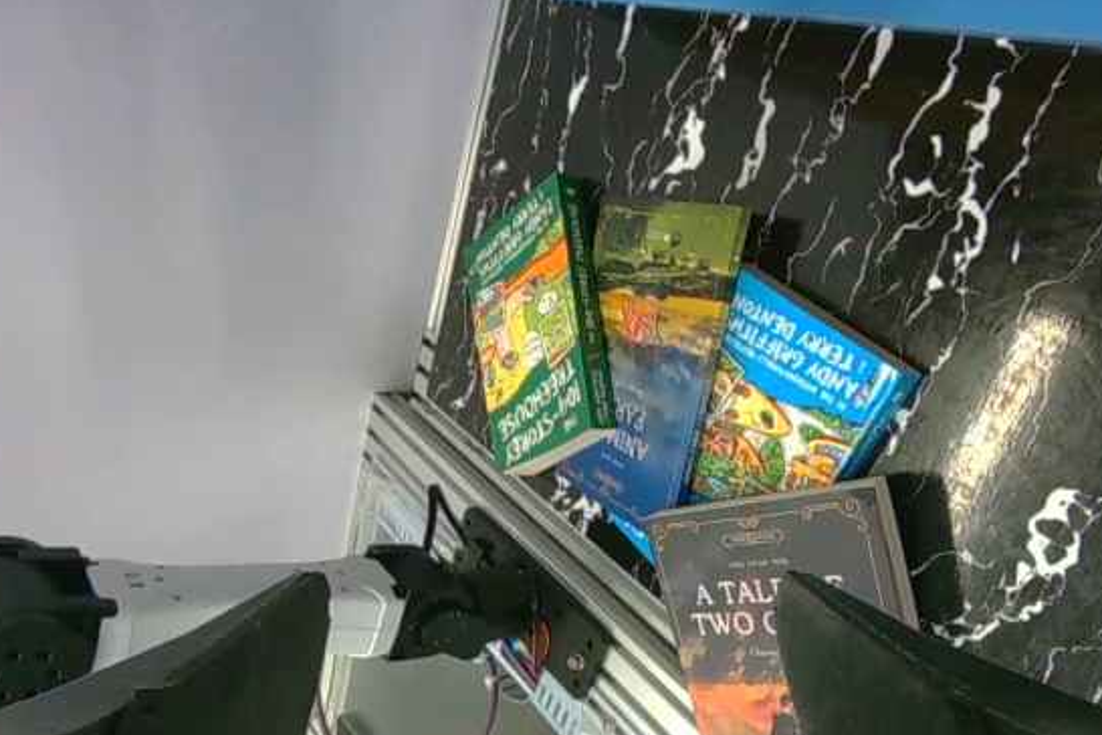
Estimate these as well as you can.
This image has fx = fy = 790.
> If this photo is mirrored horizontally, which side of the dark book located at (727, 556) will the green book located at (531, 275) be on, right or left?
right
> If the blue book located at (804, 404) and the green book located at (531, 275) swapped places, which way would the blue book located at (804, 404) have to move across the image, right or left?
left
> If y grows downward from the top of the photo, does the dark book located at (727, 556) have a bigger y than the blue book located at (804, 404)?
yes
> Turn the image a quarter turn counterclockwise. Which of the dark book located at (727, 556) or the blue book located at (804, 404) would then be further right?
the dark book
